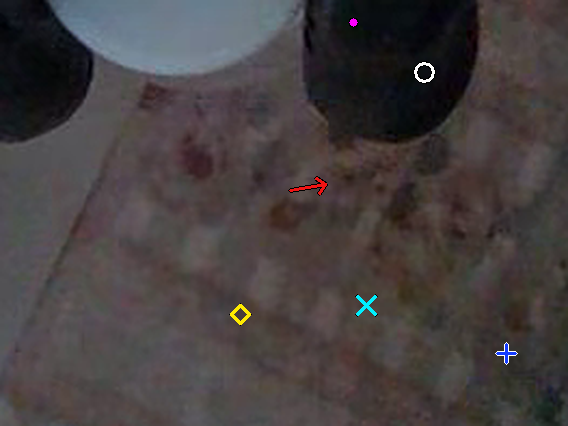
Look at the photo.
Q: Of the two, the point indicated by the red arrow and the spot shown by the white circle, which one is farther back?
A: point indicated by the red arrow
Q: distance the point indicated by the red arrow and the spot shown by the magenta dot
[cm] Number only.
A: 58.3
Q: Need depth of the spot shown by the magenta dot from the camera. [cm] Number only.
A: 7.6
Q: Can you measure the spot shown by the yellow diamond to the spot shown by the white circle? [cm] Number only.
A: 55.8
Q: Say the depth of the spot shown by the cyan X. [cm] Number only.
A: 65.4
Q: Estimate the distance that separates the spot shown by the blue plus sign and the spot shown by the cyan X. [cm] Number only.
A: 11.5
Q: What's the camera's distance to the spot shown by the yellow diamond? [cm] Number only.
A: 63.3
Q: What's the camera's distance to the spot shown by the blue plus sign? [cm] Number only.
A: 67.3
